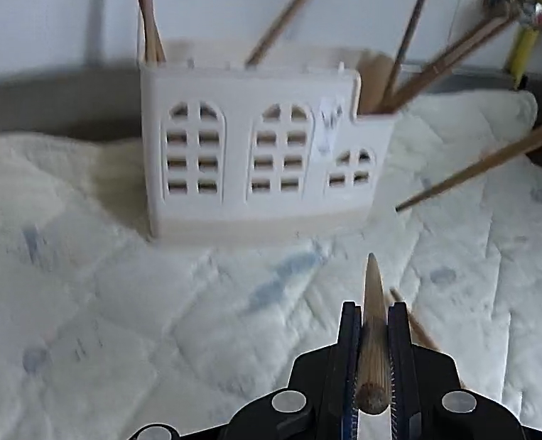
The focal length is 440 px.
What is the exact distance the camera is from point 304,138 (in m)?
0.30

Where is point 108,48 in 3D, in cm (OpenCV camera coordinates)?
(-14.6, -14.1, 33.7)

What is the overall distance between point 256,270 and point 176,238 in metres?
0.07

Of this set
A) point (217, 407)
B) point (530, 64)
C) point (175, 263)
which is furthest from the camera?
point (530, 64)

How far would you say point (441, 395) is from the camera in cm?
7.7

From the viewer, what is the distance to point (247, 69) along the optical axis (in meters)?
0.26

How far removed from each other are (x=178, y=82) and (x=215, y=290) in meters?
0.14

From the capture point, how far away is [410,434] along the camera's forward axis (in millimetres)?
70

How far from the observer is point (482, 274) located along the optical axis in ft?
1.10

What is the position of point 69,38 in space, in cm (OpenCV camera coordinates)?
(-17.8, -14.5, 31.9)

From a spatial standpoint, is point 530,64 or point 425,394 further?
point 530,64

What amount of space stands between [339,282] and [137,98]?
0.23 m

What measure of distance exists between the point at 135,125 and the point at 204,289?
0.16 meters

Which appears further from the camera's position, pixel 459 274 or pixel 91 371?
pixel 459 274

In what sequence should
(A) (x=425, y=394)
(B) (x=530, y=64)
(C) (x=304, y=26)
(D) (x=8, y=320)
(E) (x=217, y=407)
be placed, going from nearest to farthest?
(A) (x=425, y=394) < (E) (x=217, y=407) < (D) (x=8, y=320) < (C) (x=304, y=26) < (B) (x=530, y=64)

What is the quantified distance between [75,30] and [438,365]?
360mm

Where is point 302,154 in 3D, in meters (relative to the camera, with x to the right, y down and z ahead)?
(0.023, -0.047, 0.313)

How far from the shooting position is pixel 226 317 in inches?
11.34

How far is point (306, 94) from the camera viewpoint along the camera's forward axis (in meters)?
0.28

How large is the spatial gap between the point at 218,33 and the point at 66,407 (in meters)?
0.31

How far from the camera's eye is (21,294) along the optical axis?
0.28m

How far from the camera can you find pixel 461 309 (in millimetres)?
303

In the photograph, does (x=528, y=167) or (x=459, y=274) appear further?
(x=528, y=167)
